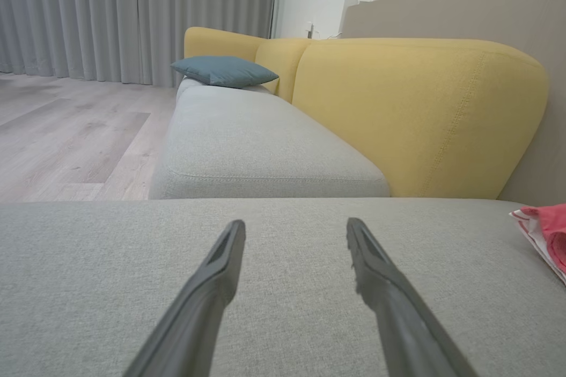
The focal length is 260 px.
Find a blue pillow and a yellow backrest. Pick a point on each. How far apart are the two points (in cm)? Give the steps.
Blue pillow: at (226, 71), depth ≈ 146.0 cm
Yellow backrest: at (433, 102), depth ≈ 60.0 cm
Gap in the image plane ≈ 87.0 cm
Depth gap = 146.0 - 60.0 = 86.0 cm
Straight-line distance = √(gap in the image plane² + depth gap²) = √(87.0² + 86.0²) = 122.3 cm
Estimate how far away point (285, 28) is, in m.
2.642
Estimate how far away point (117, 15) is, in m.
2.680
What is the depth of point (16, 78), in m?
2.467
